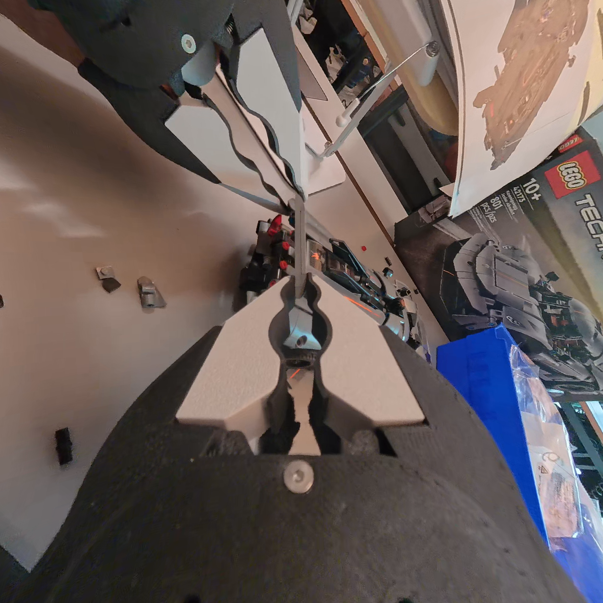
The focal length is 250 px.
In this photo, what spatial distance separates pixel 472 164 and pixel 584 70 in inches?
5.23

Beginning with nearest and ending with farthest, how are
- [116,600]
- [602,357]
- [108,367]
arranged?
[116,600], [108,367], [602,357]

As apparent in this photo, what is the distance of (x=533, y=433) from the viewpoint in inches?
11.00

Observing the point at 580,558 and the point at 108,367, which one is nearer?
the point at 108,367

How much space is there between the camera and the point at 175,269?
191 mm

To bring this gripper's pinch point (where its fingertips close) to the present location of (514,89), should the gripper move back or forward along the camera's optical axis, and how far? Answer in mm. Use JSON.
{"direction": "forward", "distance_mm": 81}

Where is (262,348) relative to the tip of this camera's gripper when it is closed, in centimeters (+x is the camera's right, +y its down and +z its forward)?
(-1.4, 3.1, -6.8)

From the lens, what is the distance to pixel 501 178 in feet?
0.959

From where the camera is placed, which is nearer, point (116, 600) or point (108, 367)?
point (116, 600)

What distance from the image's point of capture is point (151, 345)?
16.4 centimetres

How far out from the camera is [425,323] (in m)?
0.453

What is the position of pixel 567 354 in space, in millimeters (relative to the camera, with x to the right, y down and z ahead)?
(422, 85, 402)

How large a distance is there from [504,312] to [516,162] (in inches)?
9.60

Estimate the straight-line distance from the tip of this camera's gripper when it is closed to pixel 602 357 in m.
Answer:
0.513

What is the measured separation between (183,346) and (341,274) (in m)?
0.123

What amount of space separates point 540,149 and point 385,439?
0.398m

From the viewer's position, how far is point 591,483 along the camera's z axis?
192.9 centimetres

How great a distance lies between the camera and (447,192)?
31.4 centimetres

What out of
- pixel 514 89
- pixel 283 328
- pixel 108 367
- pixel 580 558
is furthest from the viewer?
pixel 580 558

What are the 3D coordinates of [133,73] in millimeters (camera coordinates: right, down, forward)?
(-74, -99, 111)

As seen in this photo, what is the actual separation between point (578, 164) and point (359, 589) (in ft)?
1.557

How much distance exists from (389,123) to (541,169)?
3.294 feet

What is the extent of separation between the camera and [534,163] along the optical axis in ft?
0.985

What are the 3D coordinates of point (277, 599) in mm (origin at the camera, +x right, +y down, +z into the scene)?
(-3, 43, 36)

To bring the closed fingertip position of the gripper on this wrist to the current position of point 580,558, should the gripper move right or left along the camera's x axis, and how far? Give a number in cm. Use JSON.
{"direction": "right", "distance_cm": 33.3}

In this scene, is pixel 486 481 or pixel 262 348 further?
pixel 262 348

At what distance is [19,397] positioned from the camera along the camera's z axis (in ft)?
0.396
